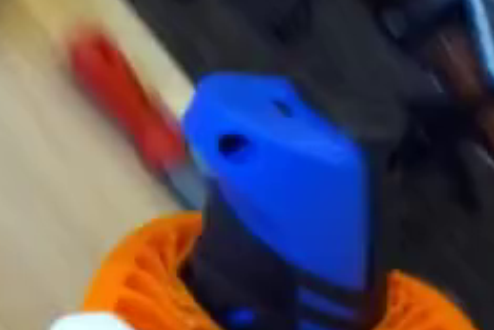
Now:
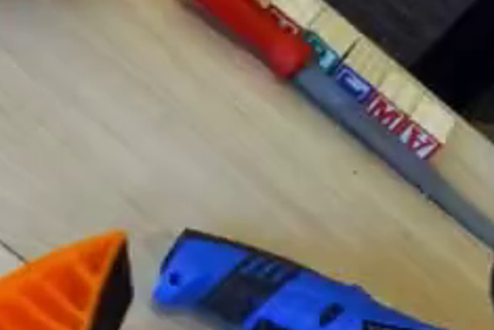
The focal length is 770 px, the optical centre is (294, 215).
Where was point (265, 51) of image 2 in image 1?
[140, 138]
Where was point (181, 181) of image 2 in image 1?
[22, 258]
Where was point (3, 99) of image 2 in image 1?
out of view
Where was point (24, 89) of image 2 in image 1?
out of view
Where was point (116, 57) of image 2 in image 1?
out of view
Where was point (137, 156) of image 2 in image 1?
out of view
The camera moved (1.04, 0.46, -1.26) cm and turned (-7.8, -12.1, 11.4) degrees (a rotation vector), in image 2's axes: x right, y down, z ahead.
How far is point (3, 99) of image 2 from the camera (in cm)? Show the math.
In image 1: out of view, so can't triangulate
Estimated depth ≈ 41.1 cm
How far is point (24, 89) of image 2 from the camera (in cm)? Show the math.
In image 1: out of view, so can't triangulate
Estimated depth ≈ 42.0 cm
